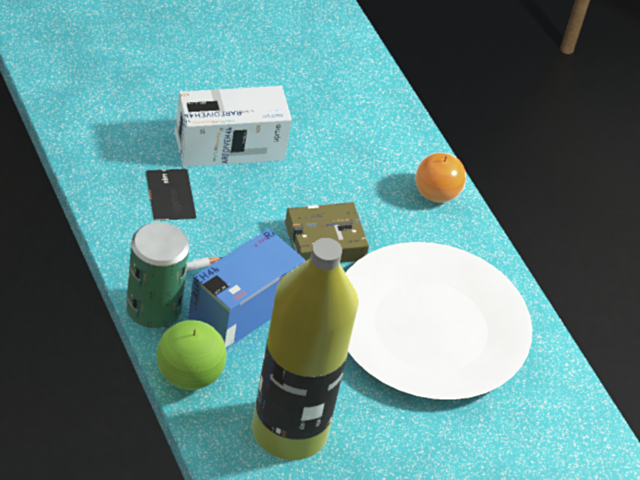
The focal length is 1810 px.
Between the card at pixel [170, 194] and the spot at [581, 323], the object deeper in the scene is the spot at [581, 323].
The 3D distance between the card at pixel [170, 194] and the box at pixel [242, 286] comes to 0.24 metres.
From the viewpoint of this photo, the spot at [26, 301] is 3.13 metres away.
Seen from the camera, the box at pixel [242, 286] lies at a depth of 2.09 metres.
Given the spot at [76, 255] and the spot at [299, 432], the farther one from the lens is the spot at [76, 255].
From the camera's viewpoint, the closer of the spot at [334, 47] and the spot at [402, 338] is the spot at [402, 338].
